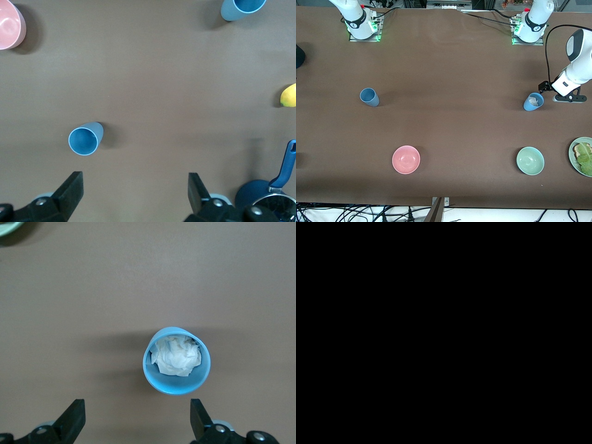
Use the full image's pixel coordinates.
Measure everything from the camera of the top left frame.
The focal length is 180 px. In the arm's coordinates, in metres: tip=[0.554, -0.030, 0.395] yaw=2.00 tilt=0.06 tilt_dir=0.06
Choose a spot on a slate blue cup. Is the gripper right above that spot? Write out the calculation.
Slate blue cup: at (84, 139)
Going straight down, the gripper lands at: (146, 109)
Offset right in the picture ≈ -0.186 m
Offset up in the picture ≈ -0.082 m
Picture right, in the arm's axes = (cos(yaw), sin(yaw)) = (cos(2.00), sin(2.00)) = (-0.416, 0.909)
Picture up, in the arm's axes = (-sin(yaw), cos(yaw)) = (-0.909, -0.416)
Move = offset right × picture right + offset up × picture up = -0.186 × (-0.416, 0.909) + (-0.082) × (-0.909, -0.416) = (0.152, -0.135) m
New position = tip + move = (0.554, -0.030) + (0.152, -0.135) = (0.706, -0.165) m
Distance to move = √(0.152² + (-0.135)²) = 0.203 m
Lined up (within 0.02 m)? 0.203 ≥ 0.02, so no
